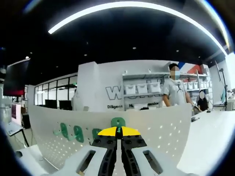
- the green hook at (117, 122) depth from viewpoint: 0.4 feet
- the person at (175, 93) observed depth: 3.3 feet
- distance camera to the plate at (161, 128): 0.4 feet
- farther from viewpoint the surface at (111, 88) vs the surface at (114, 134): The surface at (111, 88)
- depth reading for the surface at (128, 129): 0.3 feet
- range the green hook at (117, 122) to the surface at (117, 66): 9.3 feet
